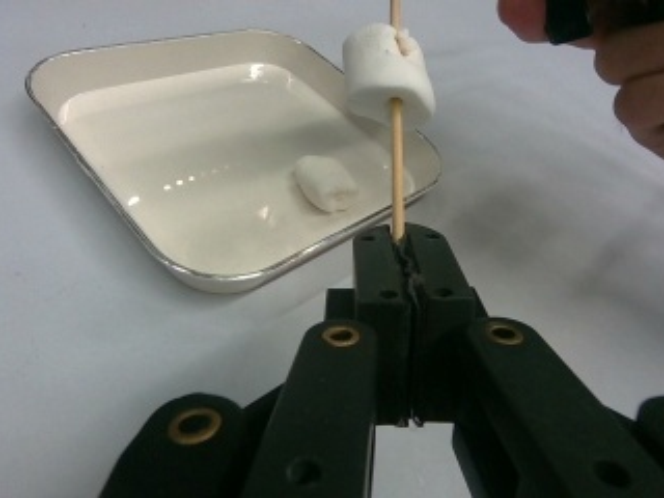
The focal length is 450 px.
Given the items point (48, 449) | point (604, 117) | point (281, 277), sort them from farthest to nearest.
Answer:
point (604, 117) > point (281, 277) > point (48, 449)

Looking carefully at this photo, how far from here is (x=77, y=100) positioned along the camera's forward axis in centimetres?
21.7

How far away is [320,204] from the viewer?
0.200m

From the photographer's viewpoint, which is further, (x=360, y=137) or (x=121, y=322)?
(x=360, y=137)

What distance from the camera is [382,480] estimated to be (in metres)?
0.140

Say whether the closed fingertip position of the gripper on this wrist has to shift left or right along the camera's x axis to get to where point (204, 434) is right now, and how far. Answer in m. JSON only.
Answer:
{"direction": "left", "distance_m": 0.031}

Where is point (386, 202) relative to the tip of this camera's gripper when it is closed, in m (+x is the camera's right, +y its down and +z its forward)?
(0.012, -0.031, 0.108)

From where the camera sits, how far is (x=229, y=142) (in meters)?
0.225

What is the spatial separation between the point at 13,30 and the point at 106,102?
8.0cm

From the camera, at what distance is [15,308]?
150mm

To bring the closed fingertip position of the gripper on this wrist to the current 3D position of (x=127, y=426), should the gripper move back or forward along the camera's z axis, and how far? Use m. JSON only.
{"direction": "forward", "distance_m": 0.022}

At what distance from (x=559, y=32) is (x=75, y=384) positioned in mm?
198

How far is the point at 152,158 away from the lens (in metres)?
0.205

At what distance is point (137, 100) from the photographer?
229 mm

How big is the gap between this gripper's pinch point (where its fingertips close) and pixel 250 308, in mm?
73

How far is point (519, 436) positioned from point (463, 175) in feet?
0.737

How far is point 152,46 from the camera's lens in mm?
235

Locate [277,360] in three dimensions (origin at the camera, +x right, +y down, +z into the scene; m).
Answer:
(-0.019, 0.039, 0.158)

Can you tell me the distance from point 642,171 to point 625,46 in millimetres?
213

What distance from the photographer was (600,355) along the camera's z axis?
19.3cm

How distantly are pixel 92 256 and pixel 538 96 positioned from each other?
13.31 inches

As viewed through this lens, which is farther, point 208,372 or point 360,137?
point 360,137

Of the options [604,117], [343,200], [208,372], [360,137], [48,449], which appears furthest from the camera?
[604,117]

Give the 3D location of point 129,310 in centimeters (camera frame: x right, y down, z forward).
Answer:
(-6.9, 2.1, 15.8)

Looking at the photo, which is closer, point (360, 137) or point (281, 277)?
point (281, 277)

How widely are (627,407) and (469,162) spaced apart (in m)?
0.152

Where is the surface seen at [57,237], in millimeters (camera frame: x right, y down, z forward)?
(-101, -4, 170)
